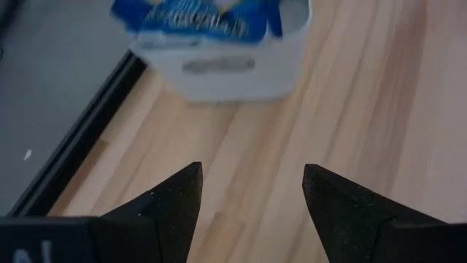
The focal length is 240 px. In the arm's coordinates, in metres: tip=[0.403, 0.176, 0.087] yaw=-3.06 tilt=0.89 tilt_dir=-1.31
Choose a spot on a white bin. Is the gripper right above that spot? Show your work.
White bin: at (253, 77)
Spot straight below the gripper: (273, 213)
Gap right in the image ≈ -0.005 m
Gap up in the image ≈ 0.101 m
Image right, in the arm's axes = (cos(yaw), sin(yaw)) = (cos(-3.06), sin(-3.06)) = (-0.997, -0.082)
Image up, in the arm's axes = (-sin(yaw), cos(yaw)) = (0.082, -0.997)
Move = gap right × image right + gap up × image up = -0.005 × (-0.997, -0.082) + 0.101 × (0.082, -0.997) = (0.013, -0.100) m
Target = tip + move = (0.403, 0.176) + (0.013, -0.100) = (0.416, 0.076) m
Length of the move = √(0.013² + (-0.100)²) = 0.101 m
Lined up (within 0.02 m)? 0.101 ≥ 0.02, so no
